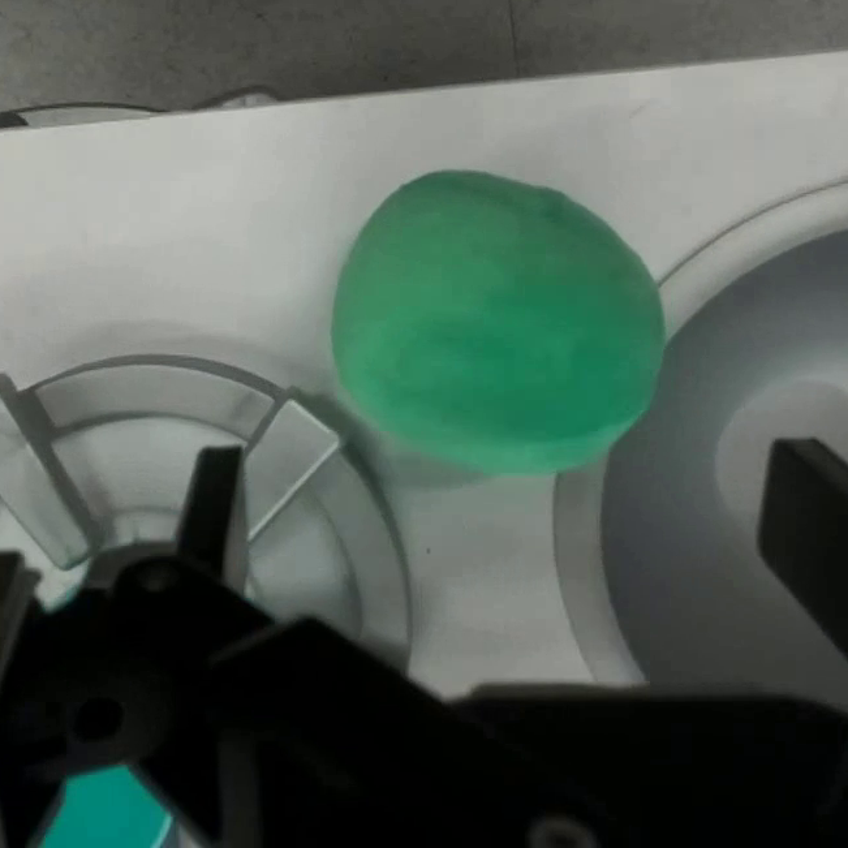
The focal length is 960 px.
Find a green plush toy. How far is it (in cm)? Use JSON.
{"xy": [496, 315], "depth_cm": 20.8}
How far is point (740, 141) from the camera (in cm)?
24.7
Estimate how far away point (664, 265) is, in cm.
25.2
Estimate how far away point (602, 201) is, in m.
0.252
